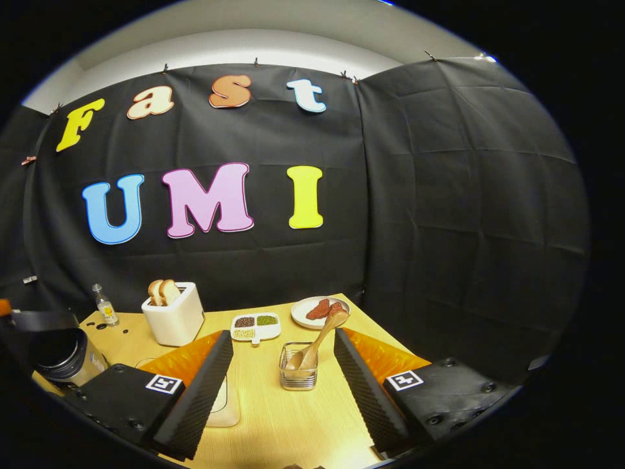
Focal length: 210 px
- At what distance from the camera does the spot at pixel (163,350) appear?
A: 41.8 cm B: 11.7 cm C: 22.1 cm
- A
- At what distance from the camera does the wooden spoon at (319,337) appear?
A: 71.4 cm B: 38.8 cm
- B
- At what distance from the camera does the spot at pixel (155,159) appear?
A: 217.9 cm B: 143.6 cm C: 94.6 cm D: 62.3 cm
- D
- At what distance from the camera does the spot at pixel (407,270) appear?
A: 95.5 cm B: 153.5 cm
- A
- At what distance from the camera does the spot at pixel (306,284) appear?
A: 98.5 cm B: 29.1 cm C: 53.5 cm
- A
- At what distance from the camera does the spot at pixel (420,314) appear?
A: 87.5 cm B: 18.9 cm C: 40.7 cm
- A
- From the camera, how far is the spot at pixel (299,397)?
A: 232.9 cm B: 119.0 cm C: 31.1 cm D: 60.8 cm
- C
